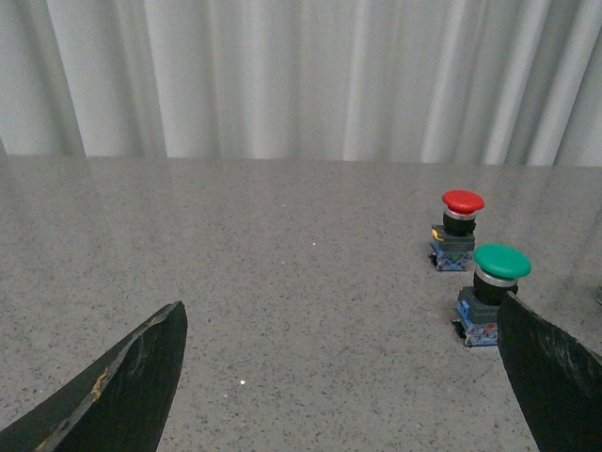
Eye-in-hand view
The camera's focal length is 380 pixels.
how much further is the surface at column 15, row 227 than the bench at column 283, row 282 from the cam
Measure in meters. -> The distance from the camera to the surface at column 15, row 227 exceeds that to the bench at column 283, row 282 by 0.094m.
how much further is the surface at column 72, row 136 than the surface at column 558, row 255 from the cam
Measure in meters. -> The distance from the camera to the surface at column 72, row 136 exceeds that to the surface at column 558, row 255 by 0.292m.
how much further is the surface at column 79, row 160 than the surface at column 433, row 300 from the cam
Measure in meters. -> The distance from the camera to the surface at column 79, row 160 exceeds that to the surface at column 433, row 300 by 0.338m.
Need the closer of the surface at column 213, row 286 and the surface at column 518, row 150 to the camera. -> Comparing the surface at column 213, row 286 and the surface at column 518, row 150, the smaller distance from the camera belongs to the surface at column 213, row 286.
Estimate how far the surface at column 79, row 160 lies from the bench at column 283, row 282 in the physical scene. Measure in meters. -> The vector from the bench at column 283, row 282 to the surface at column 79, row 160 has a length of 0.534m.
